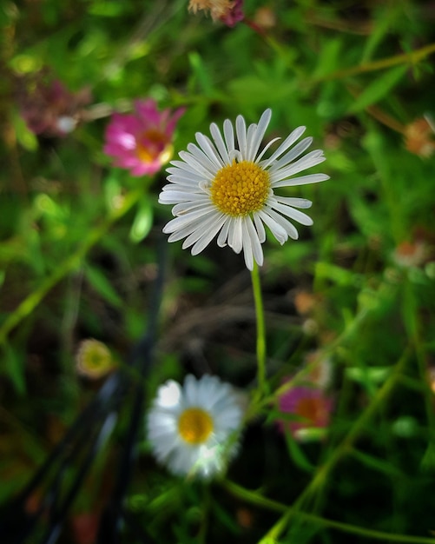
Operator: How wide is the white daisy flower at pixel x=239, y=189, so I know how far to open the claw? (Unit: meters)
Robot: Around 0.023 meters, I'd say.
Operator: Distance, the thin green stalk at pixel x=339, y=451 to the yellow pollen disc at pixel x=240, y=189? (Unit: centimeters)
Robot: Around 5.6 centimeters.
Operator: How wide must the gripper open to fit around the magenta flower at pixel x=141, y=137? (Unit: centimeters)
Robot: About 1.5 centimeters.
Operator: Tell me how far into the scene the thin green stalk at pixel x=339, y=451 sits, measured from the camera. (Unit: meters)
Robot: Roughly 0.144 meters.
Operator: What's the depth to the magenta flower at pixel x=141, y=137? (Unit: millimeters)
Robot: Estimated at 149 millimeters.
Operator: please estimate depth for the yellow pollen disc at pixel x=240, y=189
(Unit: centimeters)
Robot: Around 11.0 centimeters.
